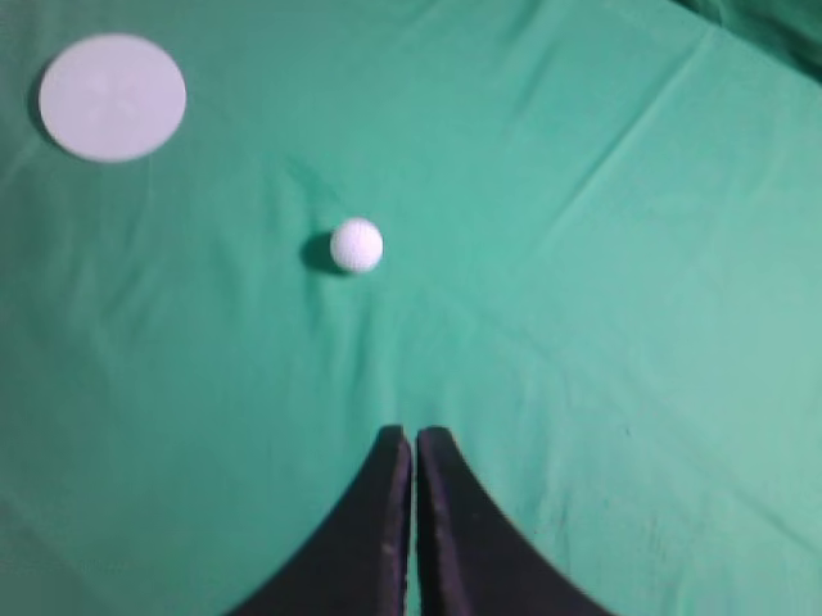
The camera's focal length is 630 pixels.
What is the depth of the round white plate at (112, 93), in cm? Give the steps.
Physical size ≈ 12.4 cm
Edge pixels: (40, 98), (185, 98)
Size in the image = 185 − 40 = 145 px
Distance from the camera = focal length × physical size / size in the image = 630 × 12.4 / 145 = 53.9 cm
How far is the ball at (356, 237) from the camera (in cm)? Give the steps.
Physical size ≈ 4.2 cm
Edge pixels: (356, 218), (356, 272)
Size in the image = 272 − 218 = 54 px
Distance from the camera = focal length × physical size / size in the image = 630 × 4.2 / 54 = 49.0 cm
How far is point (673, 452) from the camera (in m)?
0.454
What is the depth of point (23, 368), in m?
0.474
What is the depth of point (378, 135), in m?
0.552
